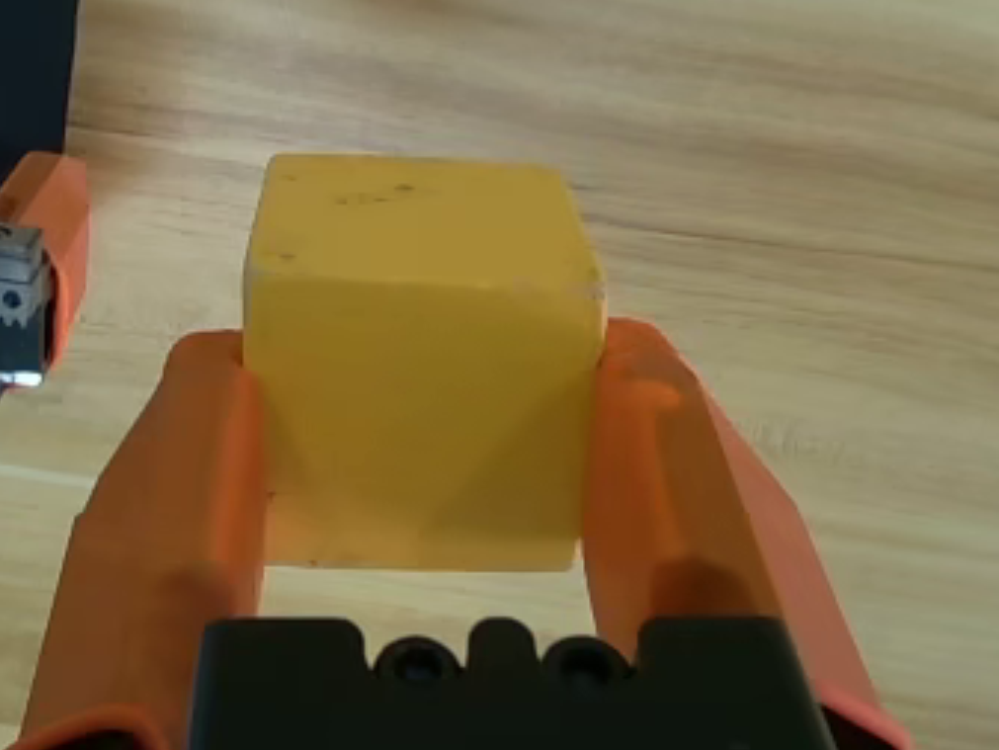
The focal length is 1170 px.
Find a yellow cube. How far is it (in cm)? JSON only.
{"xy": [419, 291], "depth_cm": 12.9}
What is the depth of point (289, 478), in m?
0.141
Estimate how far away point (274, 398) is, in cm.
13.6
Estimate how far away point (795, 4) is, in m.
0.256
